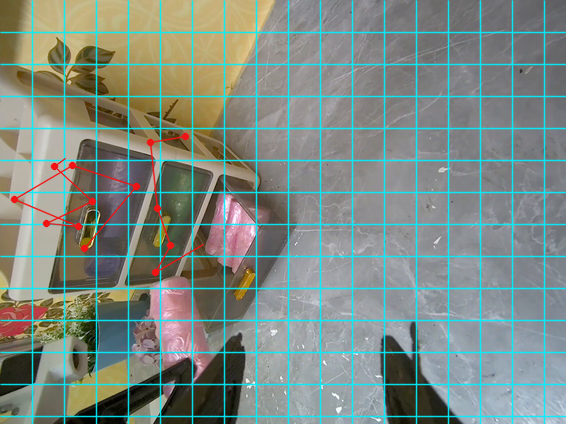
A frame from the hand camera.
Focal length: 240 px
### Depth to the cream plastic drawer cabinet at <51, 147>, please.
The cream plastic drawer cabinet at <51, 147> sits about 24.9 centimeters away.

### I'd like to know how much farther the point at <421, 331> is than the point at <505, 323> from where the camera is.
Roughly 4.3 centimeters farther from the camera.

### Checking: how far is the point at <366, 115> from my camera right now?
29.4 centimeters, roughly.

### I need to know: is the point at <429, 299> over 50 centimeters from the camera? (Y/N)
N

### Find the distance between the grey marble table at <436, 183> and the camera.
The depth is 23.2 centimeters.

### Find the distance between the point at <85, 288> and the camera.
33.3 centimeters.

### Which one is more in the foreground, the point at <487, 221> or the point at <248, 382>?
The point at <487, 221>, by the look of it.

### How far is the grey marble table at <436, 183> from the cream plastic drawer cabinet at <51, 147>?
About 37.8 centimeters.

